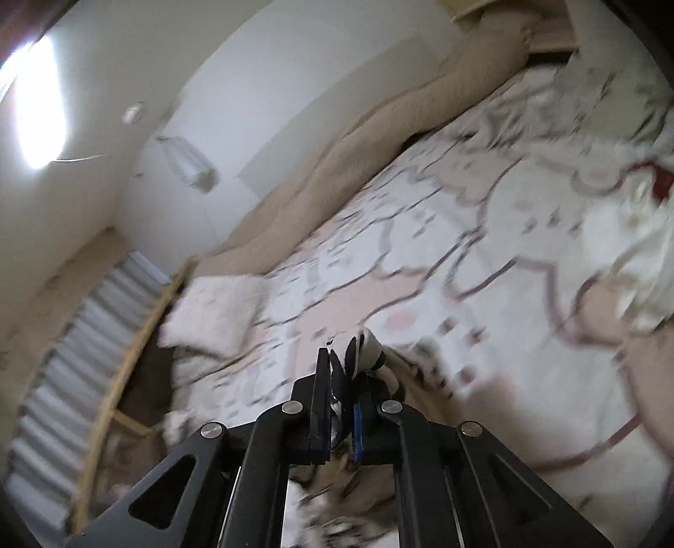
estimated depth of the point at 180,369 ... 91 cm
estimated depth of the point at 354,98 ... 95 cm
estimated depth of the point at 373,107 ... 83 cm
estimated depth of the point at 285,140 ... 106 cm
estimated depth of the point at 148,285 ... 131 cm
